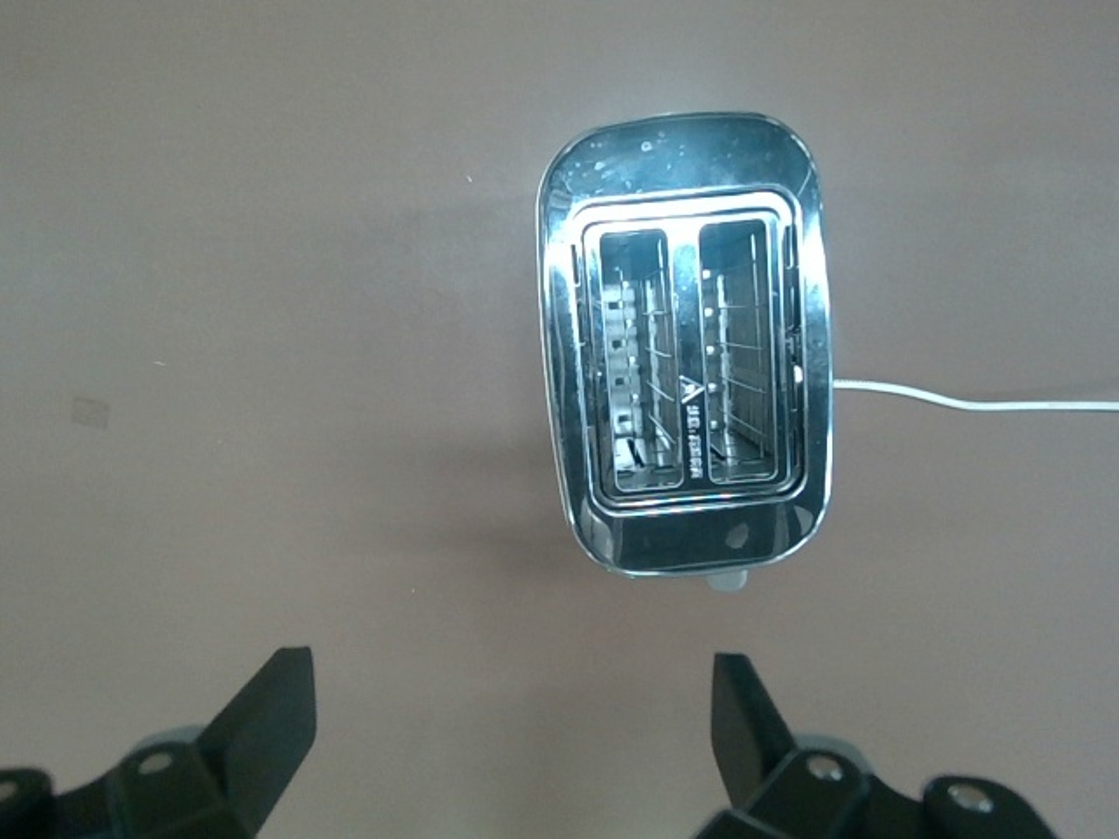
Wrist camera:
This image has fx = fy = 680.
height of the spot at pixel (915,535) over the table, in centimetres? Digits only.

0.0

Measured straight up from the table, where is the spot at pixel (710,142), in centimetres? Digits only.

18.3

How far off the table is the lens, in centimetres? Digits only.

54.6

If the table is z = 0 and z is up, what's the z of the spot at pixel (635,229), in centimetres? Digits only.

18.3

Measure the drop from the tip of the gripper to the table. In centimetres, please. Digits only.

39.3

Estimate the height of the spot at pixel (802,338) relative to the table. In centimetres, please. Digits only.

18.3

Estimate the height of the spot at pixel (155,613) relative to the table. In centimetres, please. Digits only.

0.0

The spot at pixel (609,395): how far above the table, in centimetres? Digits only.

18.0

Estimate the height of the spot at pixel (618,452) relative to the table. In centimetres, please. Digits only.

17.8

